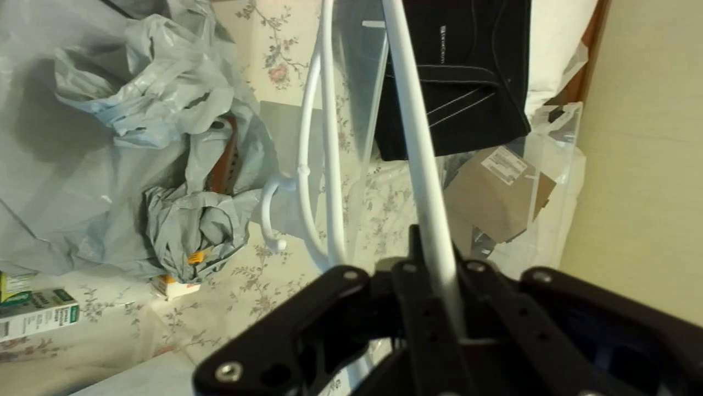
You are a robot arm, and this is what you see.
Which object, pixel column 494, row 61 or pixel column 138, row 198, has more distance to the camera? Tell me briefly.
Pixel column 494, row 61.

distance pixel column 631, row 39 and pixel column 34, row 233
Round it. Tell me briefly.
Just about 195 centimeters.

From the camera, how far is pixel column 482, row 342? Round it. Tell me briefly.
Maybe 10 centimeters.

